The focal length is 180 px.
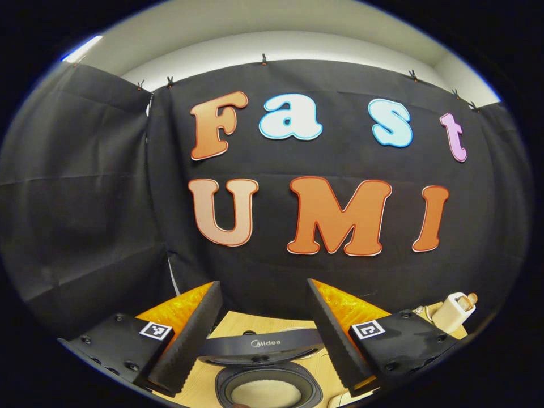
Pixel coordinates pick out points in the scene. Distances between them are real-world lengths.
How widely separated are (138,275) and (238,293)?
0.488 m

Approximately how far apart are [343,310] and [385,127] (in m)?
0.735

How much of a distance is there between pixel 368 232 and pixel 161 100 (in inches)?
49.77

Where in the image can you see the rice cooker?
[268,391]

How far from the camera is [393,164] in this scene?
555mm

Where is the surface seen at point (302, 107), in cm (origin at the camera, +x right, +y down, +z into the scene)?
(12.7, -42.5, 61.0)

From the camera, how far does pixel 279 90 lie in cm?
62.0

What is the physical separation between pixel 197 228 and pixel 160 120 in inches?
27.03

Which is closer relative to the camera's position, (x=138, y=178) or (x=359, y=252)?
(x=359, y=252)

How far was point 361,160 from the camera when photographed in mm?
584

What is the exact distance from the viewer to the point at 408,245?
0.565 meters

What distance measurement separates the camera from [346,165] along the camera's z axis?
597 mm

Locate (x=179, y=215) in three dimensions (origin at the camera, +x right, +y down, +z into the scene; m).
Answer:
(-0.451, 0.061, 0.801)

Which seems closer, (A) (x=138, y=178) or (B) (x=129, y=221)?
(B) (x=129, y=221)

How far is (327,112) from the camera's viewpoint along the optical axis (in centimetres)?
59.2

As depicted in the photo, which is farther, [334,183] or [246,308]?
[246,308]

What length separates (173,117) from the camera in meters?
0.725

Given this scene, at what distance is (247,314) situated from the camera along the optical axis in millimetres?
767
